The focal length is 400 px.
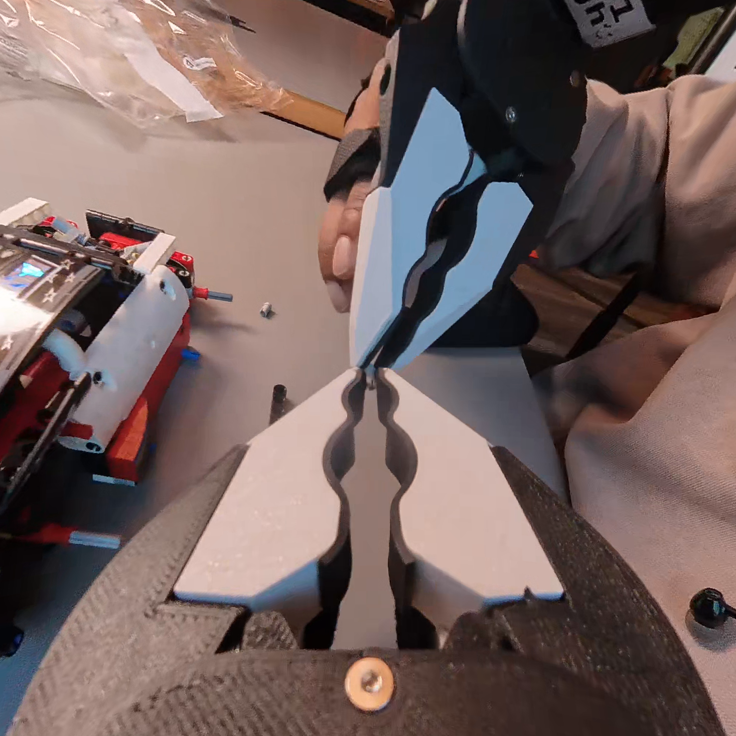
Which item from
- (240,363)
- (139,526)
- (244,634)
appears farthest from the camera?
(240,363)

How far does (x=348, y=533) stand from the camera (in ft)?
0.239

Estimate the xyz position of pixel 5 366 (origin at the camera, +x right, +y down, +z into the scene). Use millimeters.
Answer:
(-104, 1, 118)

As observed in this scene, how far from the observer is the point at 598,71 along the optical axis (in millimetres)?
967

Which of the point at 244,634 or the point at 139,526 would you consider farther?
the point at 139,526

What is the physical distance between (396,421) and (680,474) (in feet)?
0.568

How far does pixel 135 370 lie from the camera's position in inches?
6.70

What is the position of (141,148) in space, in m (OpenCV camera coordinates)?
(-0.208, -0.197, 0.398)

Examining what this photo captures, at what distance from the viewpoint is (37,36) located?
0.375 meters

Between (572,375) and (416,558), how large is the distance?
313mm

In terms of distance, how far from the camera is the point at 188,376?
0.221 meters

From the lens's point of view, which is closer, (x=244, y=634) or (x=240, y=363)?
(x=244, y=634)

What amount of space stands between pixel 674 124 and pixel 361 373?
0.341 meters

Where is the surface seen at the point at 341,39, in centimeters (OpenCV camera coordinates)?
(-6.2, -78.9, 108.1)

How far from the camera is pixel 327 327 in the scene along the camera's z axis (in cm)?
28.9

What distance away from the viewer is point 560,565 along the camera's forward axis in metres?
0.065

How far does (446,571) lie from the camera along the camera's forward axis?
64 mm

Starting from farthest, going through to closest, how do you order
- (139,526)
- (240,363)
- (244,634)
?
(240,363)
(139,526)
(244,634)

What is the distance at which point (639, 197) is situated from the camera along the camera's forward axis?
0.315 meters

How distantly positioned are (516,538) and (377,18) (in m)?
3.035

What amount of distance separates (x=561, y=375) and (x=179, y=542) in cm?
33.9
